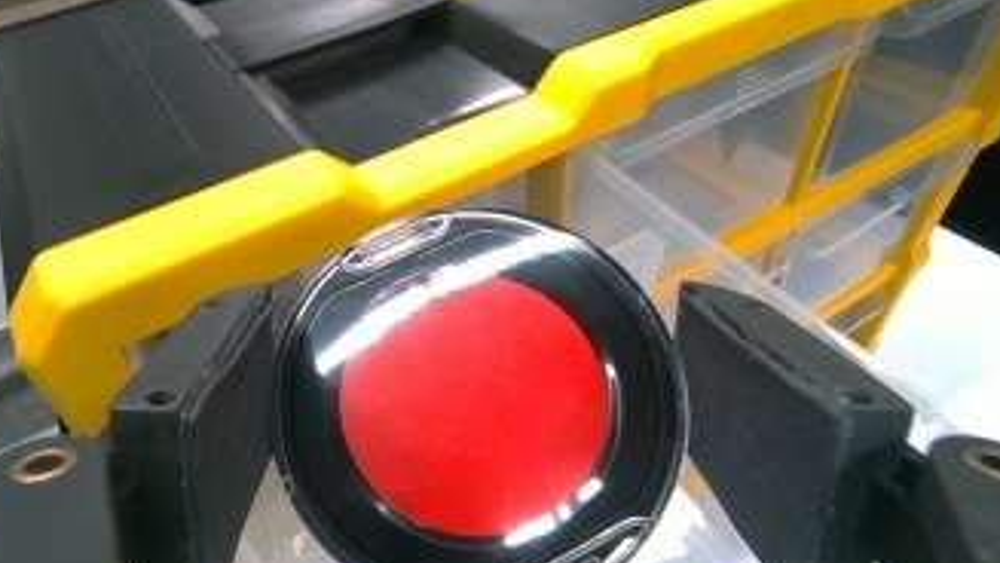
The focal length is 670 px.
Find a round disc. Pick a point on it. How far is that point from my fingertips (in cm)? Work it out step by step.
Where the fingertips would meet: at (464, 334), depth ~ 11.4 cm
Round disc: at (478, 411), depth ~ 8.2 cm
Ahead = object depth - fingertip depth = 8.2 - 11.4 = -3.2 cm
Right of the fingertips ~ -0.1 cm
Down from the fingertips ~ 0.7 cm
Distance = sqrt(ahead**2 + right**2 + down**2) = sqrt((-3.2)**2 + (-0.1)**2 + 0.7**2) = 3.3 cm
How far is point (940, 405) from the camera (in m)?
0.43
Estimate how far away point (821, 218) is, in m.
0.28
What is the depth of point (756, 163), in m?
0.24
